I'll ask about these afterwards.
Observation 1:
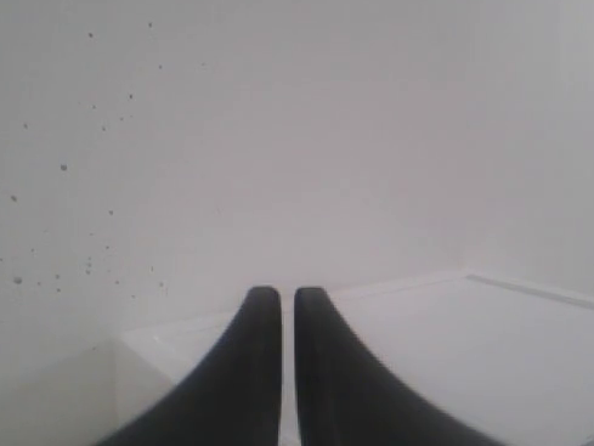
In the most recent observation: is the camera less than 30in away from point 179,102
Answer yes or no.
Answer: Yes.
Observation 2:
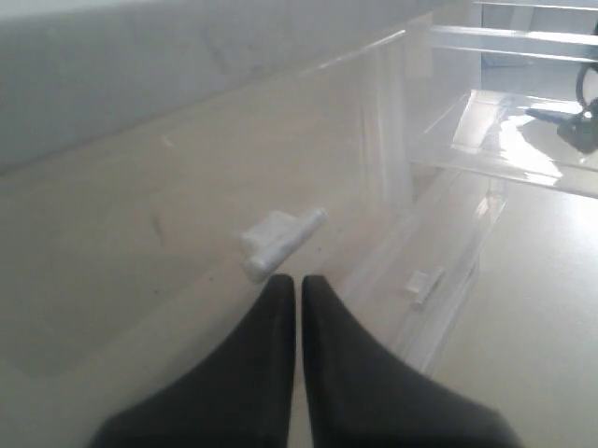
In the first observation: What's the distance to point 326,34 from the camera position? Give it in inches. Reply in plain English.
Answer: Depth: 16.4in.
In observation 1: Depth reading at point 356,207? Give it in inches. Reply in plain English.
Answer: Roughly 17.7in.
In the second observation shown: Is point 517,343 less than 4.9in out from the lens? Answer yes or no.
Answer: No.
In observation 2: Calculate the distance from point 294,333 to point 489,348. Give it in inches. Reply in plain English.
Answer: About 9.6in apart.
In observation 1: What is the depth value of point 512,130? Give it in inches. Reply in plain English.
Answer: Its depth is about 21.4in.
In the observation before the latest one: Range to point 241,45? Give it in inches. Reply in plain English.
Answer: Its depth is about 15.0in.
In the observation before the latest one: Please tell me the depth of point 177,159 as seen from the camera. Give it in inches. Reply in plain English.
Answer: Estimated at 14.5in.
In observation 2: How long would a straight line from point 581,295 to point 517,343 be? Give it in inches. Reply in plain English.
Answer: It's about 2.8in.
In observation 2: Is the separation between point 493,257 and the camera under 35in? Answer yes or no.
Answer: Yes.
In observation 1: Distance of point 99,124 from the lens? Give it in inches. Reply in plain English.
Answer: About 13.4in from the camera.
